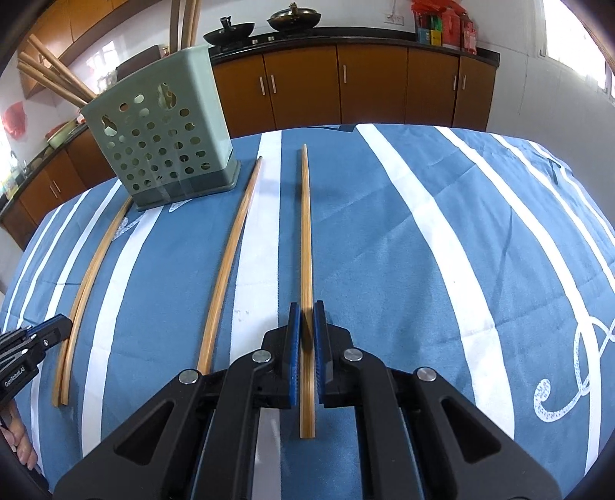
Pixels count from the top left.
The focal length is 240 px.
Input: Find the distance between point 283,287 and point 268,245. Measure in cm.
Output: 3.6 cm
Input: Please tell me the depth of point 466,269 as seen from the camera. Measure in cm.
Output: 12.9 cm
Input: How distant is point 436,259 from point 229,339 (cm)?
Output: 13.4 cm
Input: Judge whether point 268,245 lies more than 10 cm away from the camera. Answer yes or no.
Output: yes
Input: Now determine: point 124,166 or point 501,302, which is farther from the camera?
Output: point 124,166
